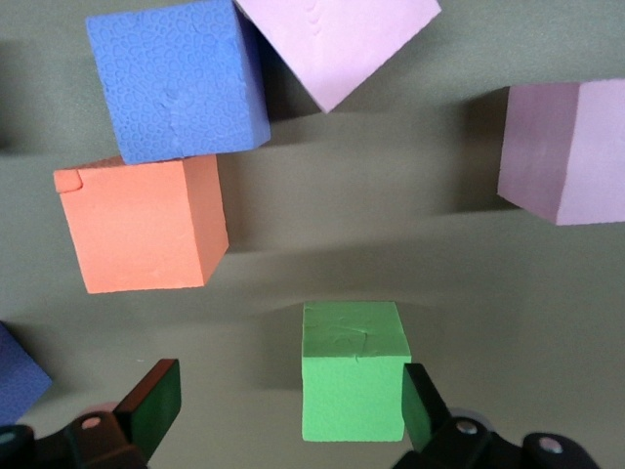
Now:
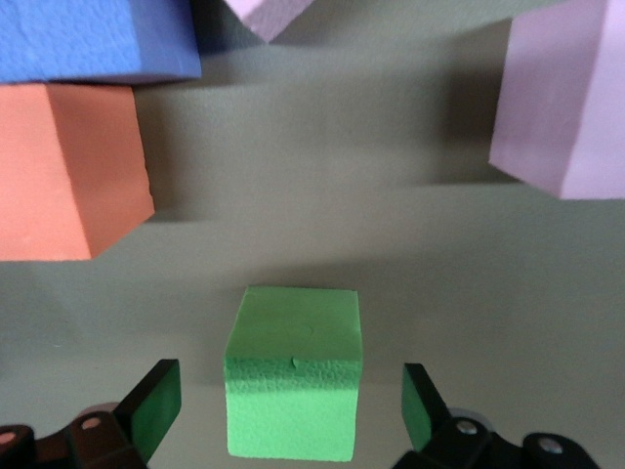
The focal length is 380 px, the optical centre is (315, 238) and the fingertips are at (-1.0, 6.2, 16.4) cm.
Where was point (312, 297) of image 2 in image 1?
[359, 308]
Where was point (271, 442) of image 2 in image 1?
[338, 427]
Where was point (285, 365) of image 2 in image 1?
[350, 362]
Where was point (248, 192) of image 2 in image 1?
[305, 226]
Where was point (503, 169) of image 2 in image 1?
[509, 199]
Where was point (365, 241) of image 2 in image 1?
[400, 261]
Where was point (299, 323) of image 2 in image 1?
[354, 329]
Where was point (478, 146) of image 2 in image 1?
[488, 182]
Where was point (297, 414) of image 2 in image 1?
[359, 403]
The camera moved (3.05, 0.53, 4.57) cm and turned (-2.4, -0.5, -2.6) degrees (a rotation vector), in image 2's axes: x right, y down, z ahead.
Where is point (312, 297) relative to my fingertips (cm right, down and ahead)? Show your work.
Match in image 1: (359, 308)
Lens distortion: small
Corrected for the turn = (359, 308) rotated by (2.4, 0.5, 2.6) degrees = (359, 294)
Disparity in x = 359 - 312 = 47 px
Pixels from centre = 359 - 315 = 44 px
Depth = (focal length * move right - pixels from centre * move ahead) / disparity = (380 * 3.05 - 44 * 4.57) / 47 = (1159 - 201.08) / 47 = 957.92 / 47 = 20.4 cm
Right of the camera = (x - centre x) * depth / focal length = (312 - 315) * 20.4 / 380 = -0.2 cm
Down from the camera = (y - centre y) * depth / focal length = (297 - 238) * 20.4 / 380 = 3.2 cm
Offset = (right, down, depth) - fingertips = (-0.2, 3.2, 20.4) - (-1.0, 6.2, 16.4) = (0.8, -3.0, 4.0) cm
Would closing now pinch that exact spot? no
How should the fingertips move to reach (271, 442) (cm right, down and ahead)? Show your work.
Match in image 1: (338, 427)
Lens distortion: small
Corrected for the turn = (338, 427) rotated by (2.4, 0.5, 2.6) degrees = (333, 409)
Disparity in x = 333 - 271 = 62 px
Pixels from centre = 333 - 315 = 18 px
Depth = (focal length * move right - pixels from centre * move ahead) / disparity = (380 * 3.05 - 18 * 4.57) / 62 = (1159 - 82.26) / 62 = 1076.74 / 62 = 17.4 cm
Right of the camera = (x - centre x) * depth / focal length = (271 - 315) * 17.4 / 380 = -2.0 cm
Down from the camera = (y - centre y) * depth / focal length = (442 - 238) * 17.4 / 380 = 9.3 cm
Offset = (right, down, depth) - fingertips = (-2.0, 9.3, 17.4) - (-1.0, 6.2, 16.4) = (-1.0, 3.1, 1.0) cm
Would closing now pinch that exact spot? no
